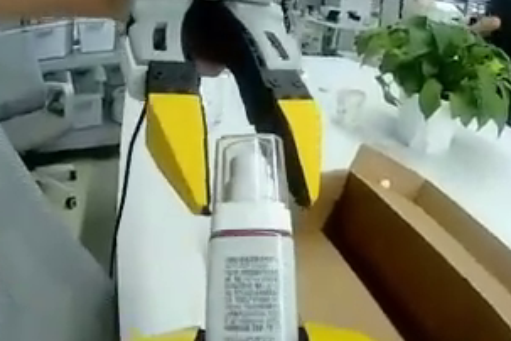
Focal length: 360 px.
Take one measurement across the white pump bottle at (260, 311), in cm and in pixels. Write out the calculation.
Real size ≈ 2.8 cm
Edge pixels: (206, 313), (296, 311)
Apparent size = √((296 - 206)² + (313 - 311)²) = 90 px
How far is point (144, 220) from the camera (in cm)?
47.0
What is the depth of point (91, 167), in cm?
221.2
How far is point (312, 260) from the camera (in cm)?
40.7
